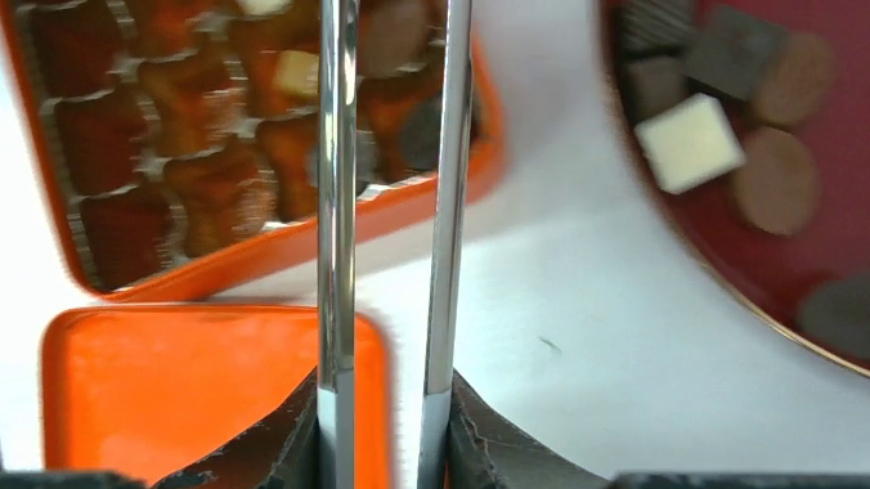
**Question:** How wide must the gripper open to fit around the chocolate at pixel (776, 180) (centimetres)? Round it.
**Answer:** 3

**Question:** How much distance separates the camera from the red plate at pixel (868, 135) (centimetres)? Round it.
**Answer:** 20

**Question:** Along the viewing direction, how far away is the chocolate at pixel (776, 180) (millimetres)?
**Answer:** 196

